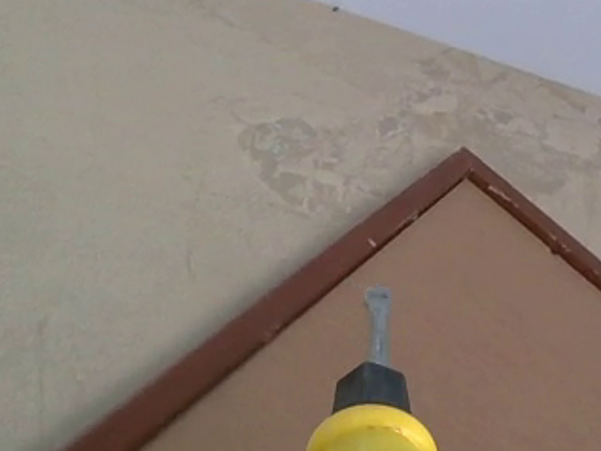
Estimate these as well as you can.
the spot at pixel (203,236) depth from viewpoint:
368 mm
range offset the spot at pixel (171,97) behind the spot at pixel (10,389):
143 mm
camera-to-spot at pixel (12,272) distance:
319 mm
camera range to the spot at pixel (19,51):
409 mm
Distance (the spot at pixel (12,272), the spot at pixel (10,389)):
55 mm
